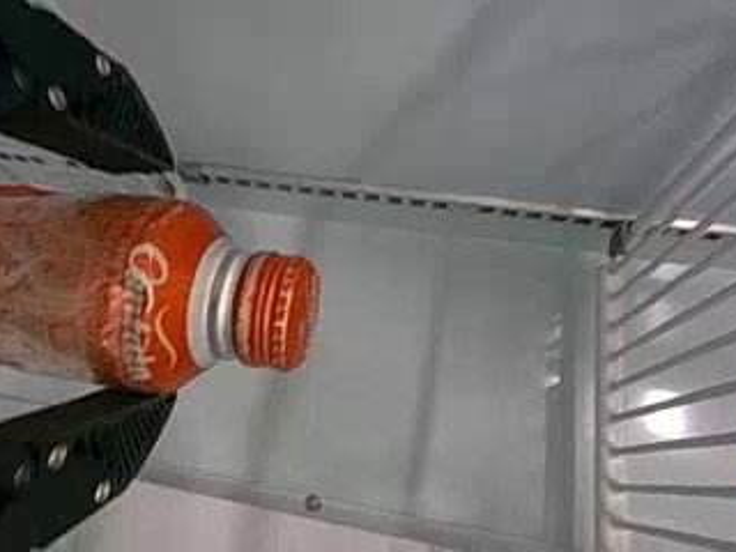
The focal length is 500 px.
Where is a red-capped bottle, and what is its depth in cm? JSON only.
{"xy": [102, 288], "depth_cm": 13.7}
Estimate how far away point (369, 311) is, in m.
0.326
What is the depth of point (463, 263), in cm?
33.0
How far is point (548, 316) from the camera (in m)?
0.315
